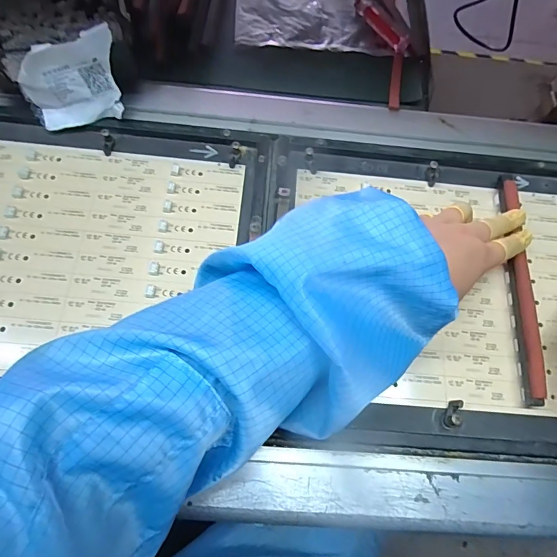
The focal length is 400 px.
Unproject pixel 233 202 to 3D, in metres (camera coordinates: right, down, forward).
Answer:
(-0.041, -0.070, 0.369)

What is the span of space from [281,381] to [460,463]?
18.9cm

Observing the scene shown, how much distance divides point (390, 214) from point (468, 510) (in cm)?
22.0

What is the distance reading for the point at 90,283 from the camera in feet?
1.09

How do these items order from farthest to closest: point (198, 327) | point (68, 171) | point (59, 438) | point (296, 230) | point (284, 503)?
point (68, 171), point (284, 503), point (296, 230), point (198, 327), point (59, 438)

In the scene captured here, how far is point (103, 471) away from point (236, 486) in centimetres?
13.1

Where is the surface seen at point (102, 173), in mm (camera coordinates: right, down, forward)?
(-163, -97, 369)

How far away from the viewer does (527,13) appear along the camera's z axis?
68.2cm

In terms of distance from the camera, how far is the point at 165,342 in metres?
0.18

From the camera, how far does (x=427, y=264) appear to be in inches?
8.48

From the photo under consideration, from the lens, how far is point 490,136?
40.9 centimetres

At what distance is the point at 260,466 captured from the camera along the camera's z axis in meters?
0.28

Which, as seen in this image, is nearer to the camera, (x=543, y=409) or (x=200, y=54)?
(x=543, y=409)

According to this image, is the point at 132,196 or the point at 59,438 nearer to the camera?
the point at 59,438

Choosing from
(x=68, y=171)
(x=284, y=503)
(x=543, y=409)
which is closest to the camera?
(x=284, y=503)

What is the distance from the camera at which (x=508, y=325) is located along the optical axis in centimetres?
34.6

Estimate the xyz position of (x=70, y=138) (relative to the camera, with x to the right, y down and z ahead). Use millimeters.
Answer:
(-200, -134, 383)

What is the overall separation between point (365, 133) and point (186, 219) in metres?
0.20

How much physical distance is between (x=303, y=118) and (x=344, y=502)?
0.34 m

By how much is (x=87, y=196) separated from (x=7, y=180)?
0.07 metres

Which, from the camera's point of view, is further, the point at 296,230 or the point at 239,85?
the point at 239,85

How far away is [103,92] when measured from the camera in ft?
1.18

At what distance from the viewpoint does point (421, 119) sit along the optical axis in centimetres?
40.6
